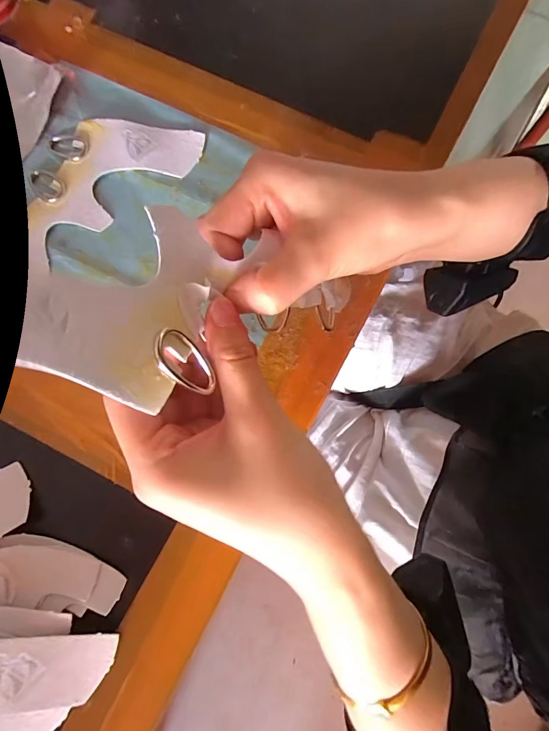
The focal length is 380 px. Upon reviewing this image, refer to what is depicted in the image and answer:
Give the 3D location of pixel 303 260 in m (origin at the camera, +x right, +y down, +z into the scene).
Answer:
(0.012, -0.046, 0.163)

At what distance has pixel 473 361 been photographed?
38.6 centimetres

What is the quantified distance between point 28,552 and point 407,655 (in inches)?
8.21

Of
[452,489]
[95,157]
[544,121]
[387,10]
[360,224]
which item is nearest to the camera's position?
[360,224]

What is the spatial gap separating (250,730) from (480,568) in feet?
3.310

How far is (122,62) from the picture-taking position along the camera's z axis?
0.298m

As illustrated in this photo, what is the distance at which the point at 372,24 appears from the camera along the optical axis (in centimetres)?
37.1

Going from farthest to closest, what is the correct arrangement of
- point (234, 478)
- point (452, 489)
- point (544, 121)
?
1. point (544, 121)
2. point (452, 489)
3. point (234, 478)

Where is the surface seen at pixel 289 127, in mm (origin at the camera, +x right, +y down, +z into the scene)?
(11, -181, 286)

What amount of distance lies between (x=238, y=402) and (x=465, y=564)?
0.256 m

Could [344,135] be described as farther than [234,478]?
Yes

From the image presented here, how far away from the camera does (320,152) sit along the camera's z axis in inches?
11.10

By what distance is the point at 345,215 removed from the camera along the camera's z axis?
0.165m

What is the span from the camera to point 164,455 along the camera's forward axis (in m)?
0.146

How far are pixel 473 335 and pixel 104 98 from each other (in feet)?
1.306

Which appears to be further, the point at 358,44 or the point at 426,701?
the point at 358,44

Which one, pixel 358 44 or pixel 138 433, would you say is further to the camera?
pixel 358 44

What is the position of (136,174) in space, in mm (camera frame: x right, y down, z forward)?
(-102, -141, 278)

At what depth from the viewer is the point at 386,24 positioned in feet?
1.219

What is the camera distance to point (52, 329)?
122mm

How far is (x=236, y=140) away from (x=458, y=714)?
0.368 m

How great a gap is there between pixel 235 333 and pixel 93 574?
0.171m

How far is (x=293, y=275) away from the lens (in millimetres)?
163
